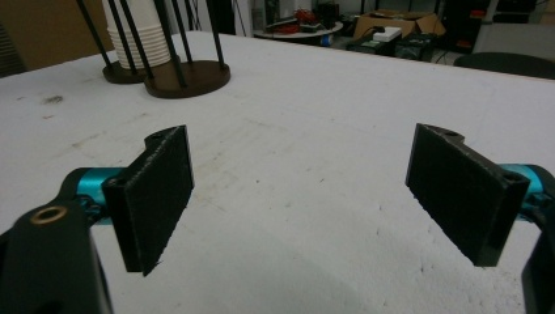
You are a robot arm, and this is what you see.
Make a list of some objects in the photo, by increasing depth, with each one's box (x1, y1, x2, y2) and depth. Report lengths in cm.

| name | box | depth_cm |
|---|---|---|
| white paper cup | [113, 37, 166, 47] | 37.5 |
| white paper cup | [110, 34, 165, 46] | 37.6 |
| white paper cup | [107, 24, 164, 37] | 38.2 |
| white paper cup | [114, 44, 169, 55] | 38.9 |
| white paper cup | [132, 51, 169, 63] | 39.5 |
| white paper cup | [119, 55, 170, 69] | 39.6 |
| black round stool | [454, 52, 555, 80] | 95.3 |
| cardboard box | [353, 9, 445, 39] | 186.6 |
| white round table | [253, 22, 343, 46] | 275.3 |

